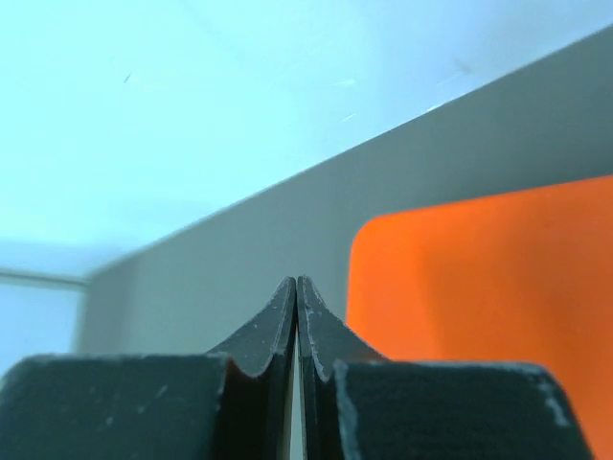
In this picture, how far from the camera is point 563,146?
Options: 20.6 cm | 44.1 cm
20.6 cm
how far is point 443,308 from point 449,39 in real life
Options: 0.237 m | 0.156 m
0.156 m
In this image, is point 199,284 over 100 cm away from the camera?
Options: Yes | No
No
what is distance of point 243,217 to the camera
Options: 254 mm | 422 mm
422 mm
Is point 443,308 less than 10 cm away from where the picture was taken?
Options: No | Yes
No
